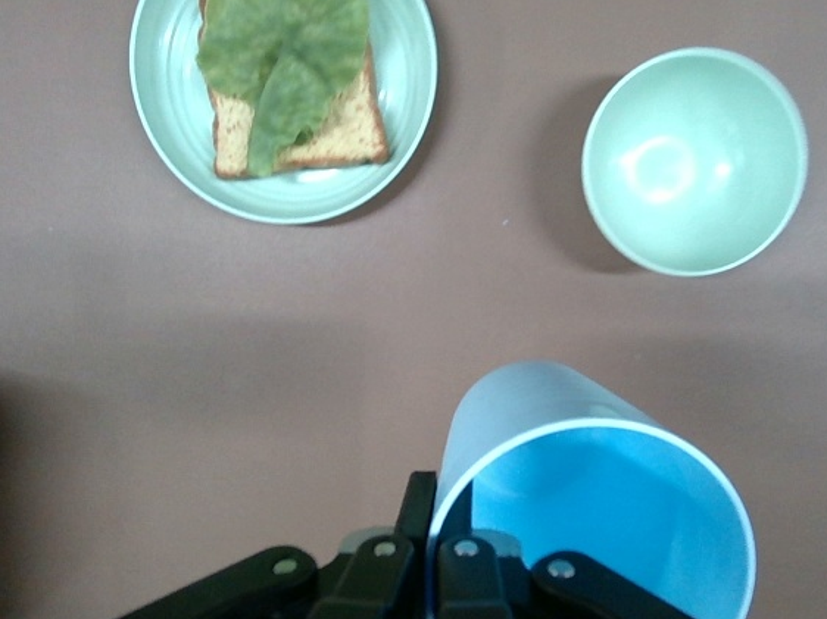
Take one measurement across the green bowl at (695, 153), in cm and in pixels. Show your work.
Real span ≈ 13.7 cm
Edge pixels: (694, 49), (694, 275)
Span in pixels = 275 − 49 = 226 px
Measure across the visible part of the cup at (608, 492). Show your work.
Real span ≈ 7.5 cm
Edge pixels: (444, 458), (749, 522)
Span in pixels = √((749 − 444)² + (522 − 458)²) = 312 px
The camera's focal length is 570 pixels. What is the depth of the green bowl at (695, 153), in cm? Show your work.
Distance from the camera = focal length × real span / span in pixels = 570 × 13.7 / 226 = 34.6 cm
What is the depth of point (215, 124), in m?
0.371
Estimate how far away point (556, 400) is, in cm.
14.6
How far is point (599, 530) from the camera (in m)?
0.189
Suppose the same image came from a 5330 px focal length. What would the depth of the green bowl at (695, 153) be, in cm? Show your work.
Distance from the camera = focal length × real span / span in pixels = 5330 × 13.7 / 226 = 323.1 cm
